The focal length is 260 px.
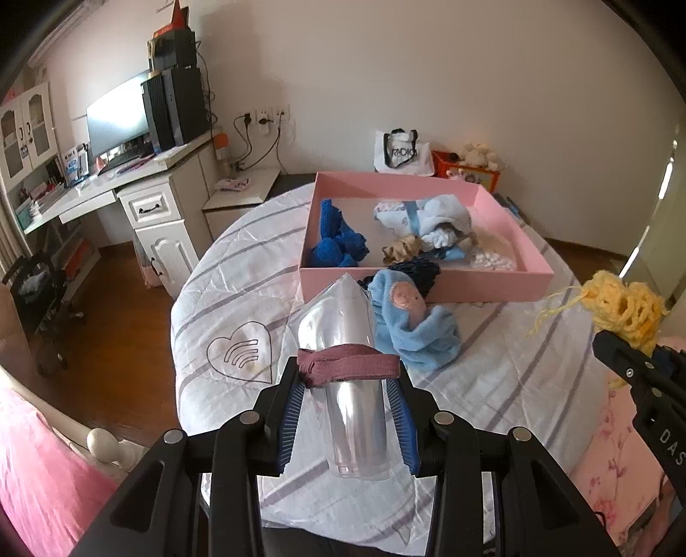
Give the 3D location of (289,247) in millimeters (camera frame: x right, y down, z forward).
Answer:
(-71, -67, 335)

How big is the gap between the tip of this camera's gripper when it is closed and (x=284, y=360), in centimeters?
10.9

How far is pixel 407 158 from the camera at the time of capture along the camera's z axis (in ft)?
3.697

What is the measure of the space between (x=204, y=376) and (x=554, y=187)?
2128mm

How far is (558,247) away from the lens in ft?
5.444

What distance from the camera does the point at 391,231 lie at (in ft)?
1.094

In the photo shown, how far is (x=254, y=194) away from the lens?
3.512 ft

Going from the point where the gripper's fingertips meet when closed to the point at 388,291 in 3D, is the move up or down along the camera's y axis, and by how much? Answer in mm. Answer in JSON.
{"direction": "up", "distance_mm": 41}

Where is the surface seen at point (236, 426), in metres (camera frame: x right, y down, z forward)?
(-0.032, 0.038, 0.068)

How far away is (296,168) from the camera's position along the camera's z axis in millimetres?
1301

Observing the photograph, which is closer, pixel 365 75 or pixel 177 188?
pixel 177 188

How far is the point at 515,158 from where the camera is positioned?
1202mm

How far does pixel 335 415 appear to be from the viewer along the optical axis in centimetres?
10.4

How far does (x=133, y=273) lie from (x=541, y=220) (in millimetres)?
2954

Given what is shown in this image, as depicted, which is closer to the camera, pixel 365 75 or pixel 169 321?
pixel 365 75

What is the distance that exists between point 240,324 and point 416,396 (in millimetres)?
207

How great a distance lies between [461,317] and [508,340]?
2.28 inches

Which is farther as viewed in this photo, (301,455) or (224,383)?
(224,383)

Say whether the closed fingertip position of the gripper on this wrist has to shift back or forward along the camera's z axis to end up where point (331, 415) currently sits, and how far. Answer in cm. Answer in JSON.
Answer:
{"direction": "back", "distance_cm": 2.5}

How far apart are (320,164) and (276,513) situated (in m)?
1.455

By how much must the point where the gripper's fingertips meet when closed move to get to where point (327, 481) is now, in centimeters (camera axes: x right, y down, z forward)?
(-1.1, 9.5, 2.6)

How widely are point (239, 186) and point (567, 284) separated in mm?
1249

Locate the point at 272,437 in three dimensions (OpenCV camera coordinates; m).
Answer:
(-0.020, 0.040, 0.067)

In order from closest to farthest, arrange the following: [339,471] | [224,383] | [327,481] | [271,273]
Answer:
[339,471], [327,481], [224,383], [271,273]

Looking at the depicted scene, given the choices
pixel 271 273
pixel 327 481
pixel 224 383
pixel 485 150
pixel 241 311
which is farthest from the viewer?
pixel 485 150

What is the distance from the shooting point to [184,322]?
25.2 centimetres

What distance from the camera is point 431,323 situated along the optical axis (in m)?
0.191
